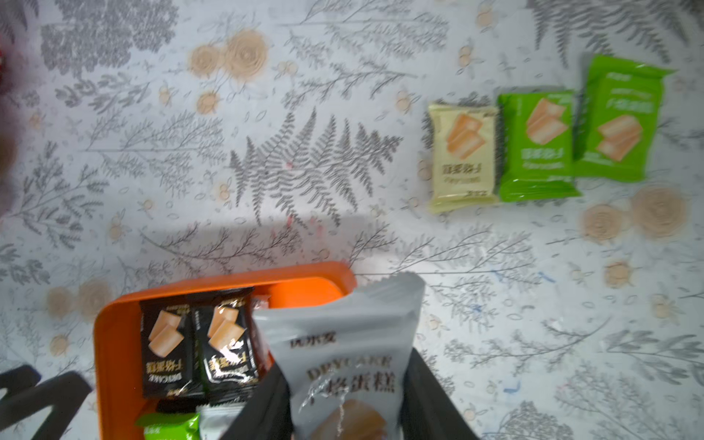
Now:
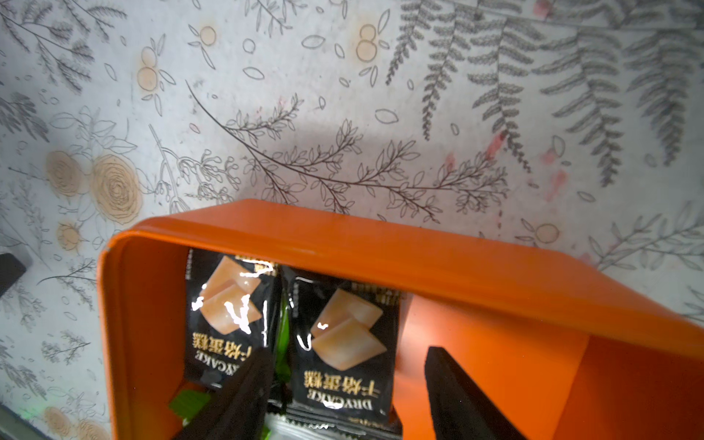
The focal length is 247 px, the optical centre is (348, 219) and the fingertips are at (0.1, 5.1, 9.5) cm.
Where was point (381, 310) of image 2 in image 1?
[237, 310]
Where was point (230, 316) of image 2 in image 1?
[167, 344]
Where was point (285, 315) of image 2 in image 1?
[196, 335]
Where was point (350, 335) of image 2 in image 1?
[227, 329]
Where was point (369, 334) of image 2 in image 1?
[235, 325]
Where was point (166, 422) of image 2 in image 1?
[133, 436]
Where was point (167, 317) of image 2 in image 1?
[130, 362]
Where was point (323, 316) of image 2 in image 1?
[212, 324]
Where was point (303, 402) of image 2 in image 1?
[215, 386]
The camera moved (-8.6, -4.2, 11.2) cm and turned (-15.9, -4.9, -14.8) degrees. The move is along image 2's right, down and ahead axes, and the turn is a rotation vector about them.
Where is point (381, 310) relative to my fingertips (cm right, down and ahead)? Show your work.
Match in image 1: (237, 310)
Lens distortion: small
Corrected for the turn = (237, 310) rotated by (15.9, 4.9, 14.8) degrees = (256, 211)
Disparity in x = 256 - 381 = -125 px
Pixels from centre = 256 - 348 = -92 px
Depth = (focal length * move right - pixels from centre * move ahead) / disparity = (247 * (-8.6) - (-92) * 11.2) / (-125) = (-2124.2 - (-1030.4)) / (-125) = -1093.8 / (-125) = 8.8 cm
Right of the camera ≈ 1.2 cm
Down from the camera ≈ 3.0 cm
Offset = (right, down, depth) - fingertips = (1.2, 3.0, 8.8) - (0.1, 5.1, 9.5) = (1.1, -2.1, -0.7) cm
Between the fingers? no
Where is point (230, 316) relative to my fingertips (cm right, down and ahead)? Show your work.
Match in image 1: (167, 344)
Lens distortion: small, but non-square pixels can throw off triangulation
Depth ≈ 10.7 cm
Right of the camera ≈ -5.1 cm
Down from the camera ≈ 3.9 cm
Offset = (right, down, depth) - fingertips = (-5.1, 3.9, 10.7) - (0.1, 5.1, 9.5) = (-5.2, -1.2, 1.2) cm
Between the fingers? no
